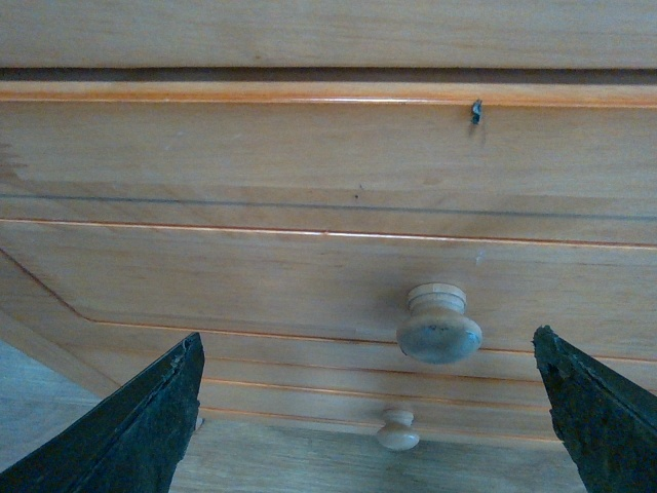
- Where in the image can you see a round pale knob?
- (440, 327)
